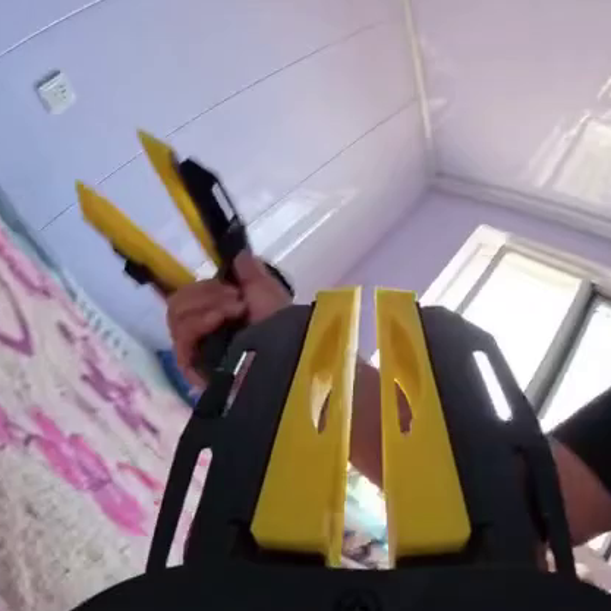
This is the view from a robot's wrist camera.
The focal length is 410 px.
### Can you tell me which is farther away, the spot at x=69, y=136 or the spot at x=548, y=409? Answer in a sentence.
Seen from the camera, of the spot at x=69, y=136 and the spot at x=548, y=409 the further one is the spot at x=548, y=409.

### From this vantage point, how far off is the spot at x=425, y=254? Answer in a sentence.
Looking through the camera, the spot at x=425, y=254 is about 2.59m away.

### depth of the spot at x=279, y=32
Answer in a sentence.
From the viewpoint of this photo, the spot at x=279, y=32 is 1.69m away.

### How far away does the spot at x=558, y=396 sit from the point where this was shot? Answer in a sentence.
The estimated depth of the spot at x=558, y=396 from the camera is 1.89m.

### Give me the depth of the spot at x=172, y=24. Answer in a sentence.
The distance between the lens and the spot at x=172, y=24 is 1.38m.

